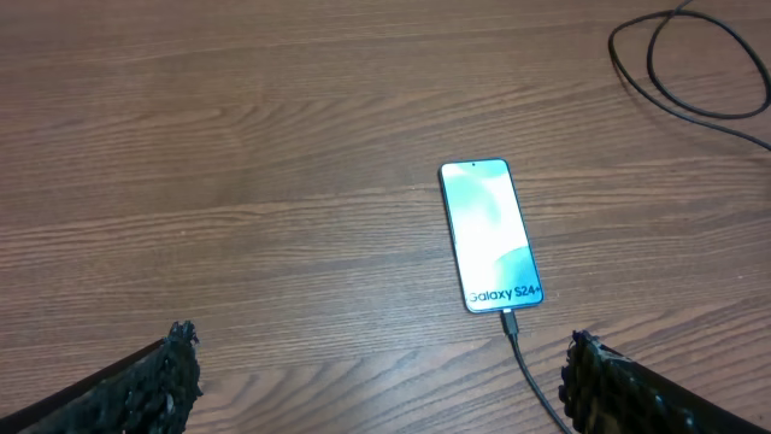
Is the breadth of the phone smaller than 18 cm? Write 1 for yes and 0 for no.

1

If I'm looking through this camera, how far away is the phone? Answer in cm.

36.8

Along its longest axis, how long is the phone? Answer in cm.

15.6

